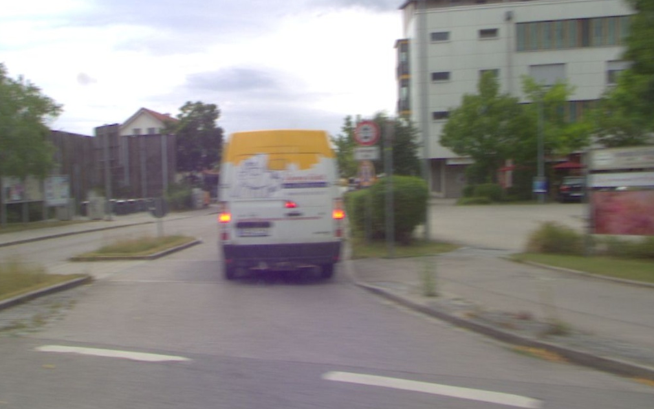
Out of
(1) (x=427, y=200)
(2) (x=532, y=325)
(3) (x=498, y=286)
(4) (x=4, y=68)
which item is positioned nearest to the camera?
(2) (x=532, y=325)

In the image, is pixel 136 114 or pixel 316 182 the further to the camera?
pixel 136 114

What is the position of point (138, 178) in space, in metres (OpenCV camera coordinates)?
(-13.79, -1.85, 45.16)

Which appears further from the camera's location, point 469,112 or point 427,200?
point 469,112

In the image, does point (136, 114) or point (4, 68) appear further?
point (136, 114)

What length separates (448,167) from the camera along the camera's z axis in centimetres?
5105

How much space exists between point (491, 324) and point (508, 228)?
605 inches

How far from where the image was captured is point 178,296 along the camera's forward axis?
9.01 meters

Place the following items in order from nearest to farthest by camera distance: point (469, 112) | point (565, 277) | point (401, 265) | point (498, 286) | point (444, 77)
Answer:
1. point (498, 286)
2. point (565, 277)
3. point (401, 265)
4. point (469, 112)
5. point (444, 77)

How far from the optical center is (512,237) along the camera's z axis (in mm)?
17767

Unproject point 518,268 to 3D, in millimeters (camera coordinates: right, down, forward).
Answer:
(3077, 1001, 10916)

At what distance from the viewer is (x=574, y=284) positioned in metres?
9.13

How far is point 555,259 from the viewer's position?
11.4 m

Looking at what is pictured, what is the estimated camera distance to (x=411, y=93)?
53490 millimetres

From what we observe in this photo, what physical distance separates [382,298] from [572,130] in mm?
34512

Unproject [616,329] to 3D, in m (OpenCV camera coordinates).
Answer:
(2.71, 1.15, 6.47)

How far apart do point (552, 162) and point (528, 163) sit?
2.57m

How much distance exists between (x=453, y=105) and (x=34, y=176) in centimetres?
3234

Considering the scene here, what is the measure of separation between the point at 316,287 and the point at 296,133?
237 cm

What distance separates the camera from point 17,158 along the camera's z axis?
76.4 ft

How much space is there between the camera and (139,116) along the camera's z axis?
231 feet

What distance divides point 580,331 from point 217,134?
4232 centimetres

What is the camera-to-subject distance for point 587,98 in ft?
159
